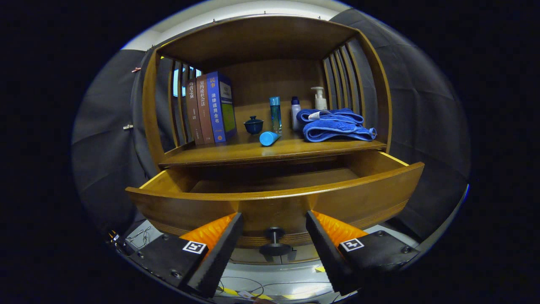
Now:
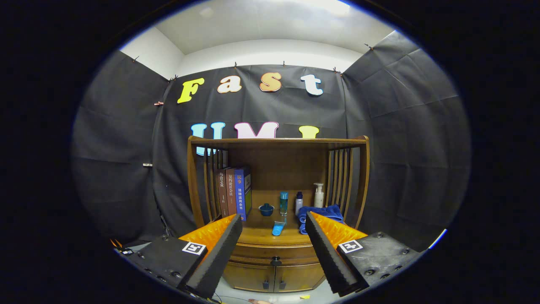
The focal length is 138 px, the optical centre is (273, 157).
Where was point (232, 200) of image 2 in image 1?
[205, 112]
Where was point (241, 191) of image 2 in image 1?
[215, 97]
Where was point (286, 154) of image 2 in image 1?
[272, 63]
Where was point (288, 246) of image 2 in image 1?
[288, 155]
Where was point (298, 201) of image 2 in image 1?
[295, 107]
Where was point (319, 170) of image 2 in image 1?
[315, 80]
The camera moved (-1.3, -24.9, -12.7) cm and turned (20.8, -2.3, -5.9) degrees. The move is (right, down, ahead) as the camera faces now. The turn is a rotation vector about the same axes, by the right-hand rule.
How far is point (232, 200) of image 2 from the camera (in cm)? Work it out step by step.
In image 1: (205, 112)
Lens distortion: too large to triangulate
Depth by eye ≈ 55.4 cm
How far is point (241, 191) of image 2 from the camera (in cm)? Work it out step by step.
In image 1: (215, 97)
Lens distortion: too large to triangulate
Depth by eye ≈ 55.5 cm
